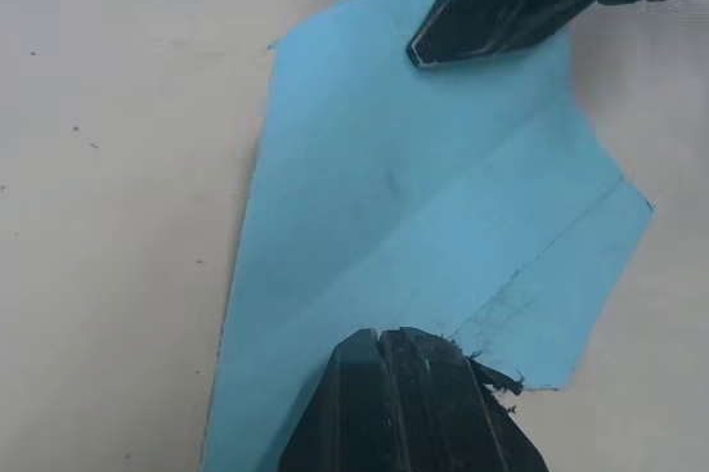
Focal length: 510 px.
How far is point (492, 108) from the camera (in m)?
0.134
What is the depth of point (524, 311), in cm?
11.0
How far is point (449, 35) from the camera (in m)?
0.124
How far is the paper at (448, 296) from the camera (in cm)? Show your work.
Actual size: about 7.9 cm
Edges: (238, 257), (592, 324)
Size in the image = sqrt((592 - 238)^2 + (324 - 257)^2) = 360 px
Distance = focal length * actual size / size in the image = 510 * 7.9 / 360 = 11.2 cm
